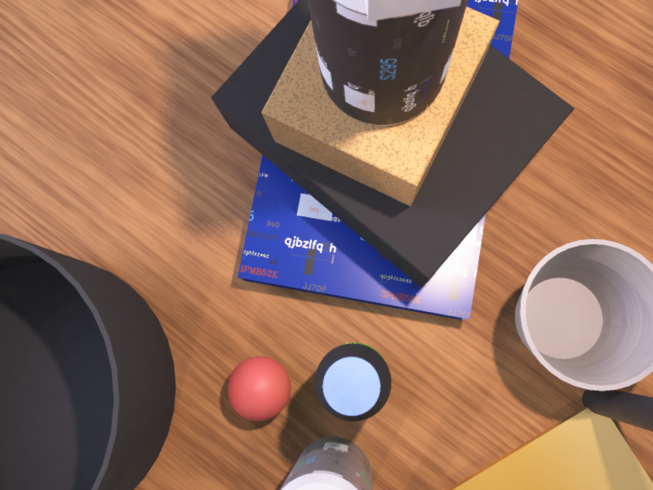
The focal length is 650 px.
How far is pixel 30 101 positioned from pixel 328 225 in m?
0.257

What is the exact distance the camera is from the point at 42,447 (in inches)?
18.12

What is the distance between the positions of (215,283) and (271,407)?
0.339ft

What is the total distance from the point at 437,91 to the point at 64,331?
31.9cm

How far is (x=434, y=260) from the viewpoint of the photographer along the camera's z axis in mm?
380

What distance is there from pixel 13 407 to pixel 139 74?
0.263 metres

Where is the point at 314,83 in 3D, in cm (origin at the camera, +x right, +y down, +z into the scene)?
(-0.6, -8.6, 34.6)

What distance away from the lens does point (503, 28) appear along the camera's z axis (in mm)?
460

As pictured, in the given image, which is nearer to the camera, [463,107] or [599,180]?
[463,107]

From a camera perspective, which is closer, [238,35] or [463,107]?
[463,107]

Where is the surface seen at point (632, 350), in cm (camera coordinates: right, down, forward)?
(18.9, 6.5, 40.2)

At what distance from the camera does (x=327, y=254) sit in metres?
0.445

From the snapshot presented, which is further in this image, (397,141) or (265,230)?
(265,230)

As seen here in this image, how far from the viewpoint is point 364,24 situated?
232mm

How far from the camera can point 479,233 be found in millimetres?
440

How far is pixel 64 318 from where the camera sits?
0.473m

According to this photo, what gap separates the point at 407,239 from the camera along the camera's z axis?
38.3cm
